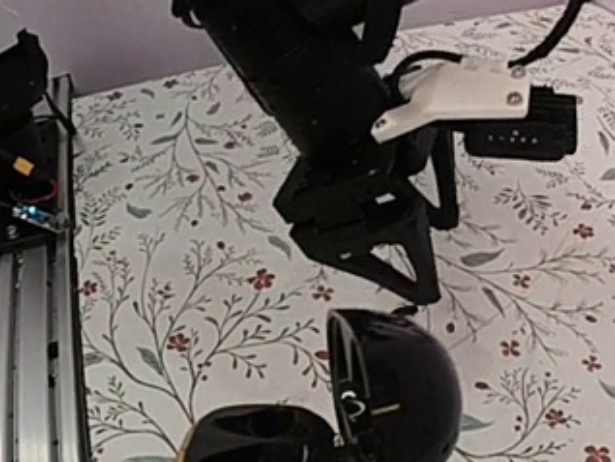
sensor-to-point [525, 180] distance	21.1 in
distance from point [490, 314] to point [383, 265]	4.5 in
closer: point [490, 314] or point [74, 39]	point [490, 314]
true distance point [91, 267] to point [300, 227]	9.0 in
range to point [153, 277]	18.6 in
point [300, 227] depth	12.9 in
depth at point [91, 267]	19.1 in
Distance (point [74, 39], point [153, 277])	15.4 in
